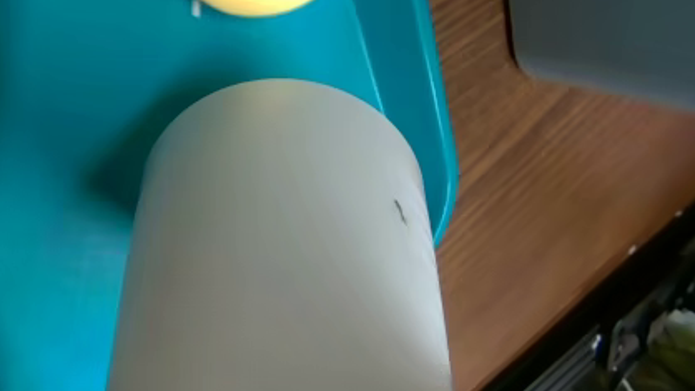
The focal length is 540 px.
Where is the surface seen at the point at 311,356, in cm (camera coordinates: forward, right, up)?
(7.3, -0.5, -2.2)

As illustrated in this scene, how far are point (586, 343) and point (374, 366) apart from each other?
1.186 feet

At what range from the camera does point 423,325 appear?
89mm

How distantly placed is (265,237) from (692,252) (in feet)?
1.347

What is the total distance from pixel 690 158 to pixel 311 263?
0.395m

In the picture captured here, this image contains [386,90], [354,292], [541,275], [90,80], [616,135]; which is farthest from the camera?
[541,275]

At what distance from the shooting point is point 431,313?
9.4cm

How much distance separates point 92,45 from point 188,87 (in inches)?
1.10

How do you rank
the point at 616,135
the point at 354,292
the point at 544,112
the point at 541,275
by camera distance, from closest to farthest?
the point at 354,292, the point at 544,112, the point at 616,135, the point at 541,275

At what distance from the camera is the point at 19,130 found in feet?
0.404

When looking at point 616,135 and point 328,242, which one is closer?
point 328,242

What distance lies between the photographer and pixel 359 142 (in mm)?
112

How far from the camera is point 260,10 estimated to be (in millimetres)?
142

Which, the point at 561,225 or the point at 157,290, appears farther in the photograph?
the point at 561,225

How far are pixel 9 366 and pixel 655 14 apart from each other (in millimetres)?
224

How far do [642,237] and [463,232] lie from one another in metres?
0.212

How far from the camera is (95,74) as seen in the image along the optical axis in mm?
130

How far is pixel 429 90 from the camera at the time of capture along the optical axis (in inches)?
7.32

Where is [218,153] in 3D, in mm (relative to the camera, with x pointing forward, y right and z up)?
(102, -25, 8)

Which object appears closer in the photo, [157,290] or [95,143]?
[157,290]

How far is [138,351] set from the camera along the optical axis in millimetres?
77

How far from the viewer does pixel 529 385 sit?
36.9cm

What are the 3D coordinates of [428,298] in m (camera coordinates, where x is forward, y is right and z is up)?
(0.096, 0.014, -0.018)
